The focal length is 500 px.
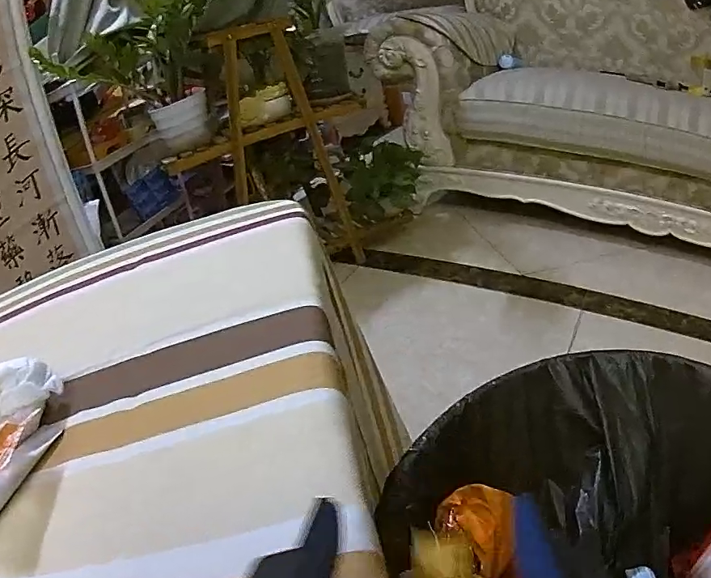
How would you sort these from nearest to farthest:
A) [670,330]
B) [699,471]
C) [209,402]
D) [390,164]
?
[209,402] → [699,471] → [670,330] → [390,164]

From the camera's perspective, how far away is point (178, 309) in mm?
276

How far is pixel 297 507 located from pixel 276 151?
127.3 cm

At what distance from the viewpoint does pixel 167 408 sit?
20.7 centimetres

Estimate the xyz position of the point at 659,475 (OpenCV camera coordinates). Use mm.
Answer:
(189, 110, 250)

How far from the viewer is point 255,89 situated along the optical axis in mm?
1182

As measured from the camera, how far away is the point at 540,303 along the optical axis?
1205mm

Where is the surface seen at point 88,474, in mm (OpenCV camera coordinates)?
(-119, 73, 182)

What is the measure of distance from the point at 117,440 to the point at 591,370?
0.872ft

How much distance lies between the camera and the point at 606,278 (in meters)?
1.251

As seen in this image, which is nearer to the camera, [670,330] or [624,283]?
[670,330]

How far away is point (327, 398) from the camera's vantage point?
193 millimetres

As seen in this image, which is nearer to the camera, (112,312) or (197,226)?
(112,312)

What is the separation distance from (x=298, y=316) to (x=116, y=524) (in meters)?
0.130

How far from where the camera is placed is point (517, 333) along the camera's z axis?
1.125 m

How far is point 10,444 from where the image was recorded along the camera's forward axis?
0.170 metres

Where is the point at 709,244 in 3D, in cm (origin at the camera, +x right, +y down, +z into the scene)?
(102.6, -18.2, 119.7)

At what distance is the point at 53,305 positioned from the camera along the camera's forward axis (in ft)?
1.080

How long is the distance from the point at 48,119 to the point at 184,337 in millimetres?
956

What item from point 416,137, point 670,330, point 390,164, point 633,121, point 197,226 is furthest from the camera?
point 416,137

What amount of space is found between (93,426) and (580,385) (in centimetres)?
27.3

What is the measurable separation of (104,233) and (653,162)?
147.4cm
